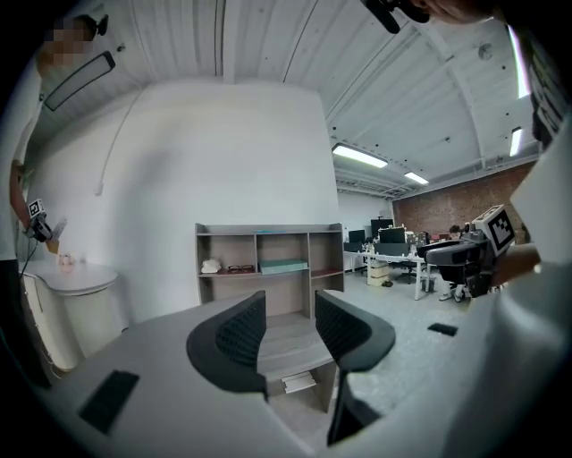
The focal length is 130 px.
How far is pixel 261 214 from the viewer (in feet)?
2.79

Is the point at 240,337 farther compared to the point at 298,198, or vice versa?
the point at 298,198

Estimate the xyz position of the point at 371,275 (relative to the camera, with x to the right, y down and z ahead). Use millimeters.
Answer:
(1992, 1141, 2842)

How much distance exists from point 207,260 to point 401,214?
630.5 cm

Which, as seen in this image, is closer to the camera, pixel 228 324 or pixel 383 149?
pixel 228 324

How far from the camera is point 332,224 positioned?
96.3 cm

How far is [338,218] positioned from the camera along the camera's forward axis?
1.03 metres

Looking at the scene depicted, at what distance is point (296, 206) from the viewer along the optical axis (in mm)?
927

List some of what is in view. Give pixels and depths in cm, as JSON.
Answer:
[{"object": "book", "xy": [282, 266], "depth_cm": 68.5}]

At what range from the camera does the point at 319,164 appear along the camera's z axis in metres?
1.03

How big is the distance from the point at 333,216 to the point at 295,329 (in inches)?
32.22

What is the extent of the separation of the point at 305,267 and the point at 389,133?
8.765ft

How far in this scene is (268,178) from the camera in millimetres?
885

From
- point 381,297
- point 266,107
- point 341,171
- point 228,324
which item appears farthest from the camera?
point 341,171

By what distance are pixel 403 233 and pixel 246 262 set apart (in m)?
2.79

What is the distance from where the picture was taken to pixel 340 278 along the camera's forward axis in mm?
865

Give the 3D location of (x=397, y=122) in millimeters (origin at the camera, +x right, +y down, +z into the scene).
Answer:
(1709, -1643, 1442)

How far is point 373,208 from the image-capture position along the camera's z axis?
14.618ft
